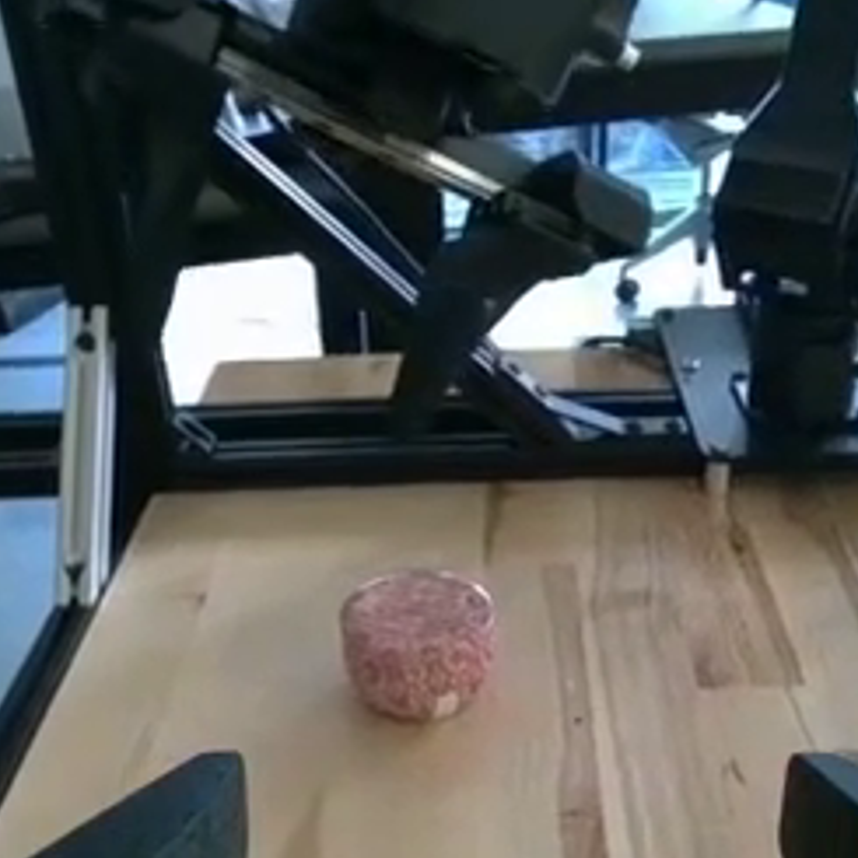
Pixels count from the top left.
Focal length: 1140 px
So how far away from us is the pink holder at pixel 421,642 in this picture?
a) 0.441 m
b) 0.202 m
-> a
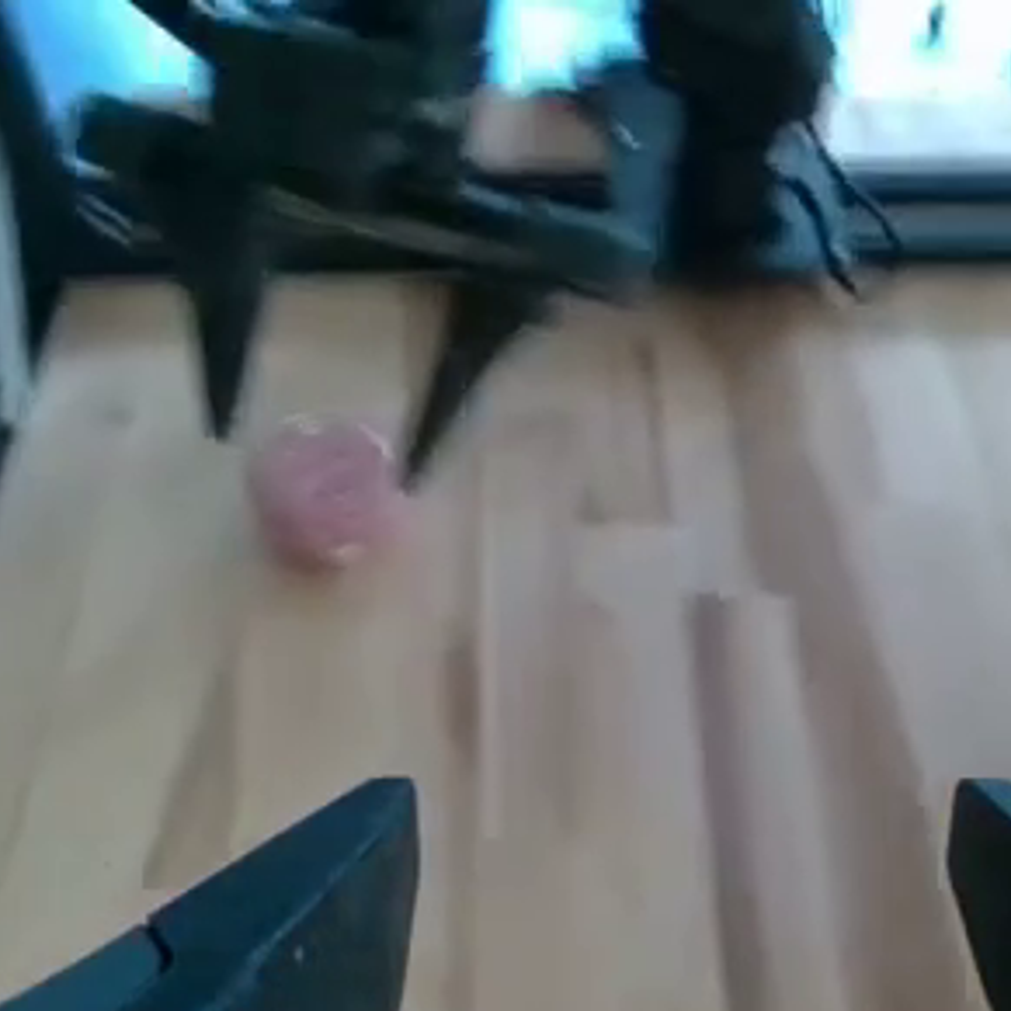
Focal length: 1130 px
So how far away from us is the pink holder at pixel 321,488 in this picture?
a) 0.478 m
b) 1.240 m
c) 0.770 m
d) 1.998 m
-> a
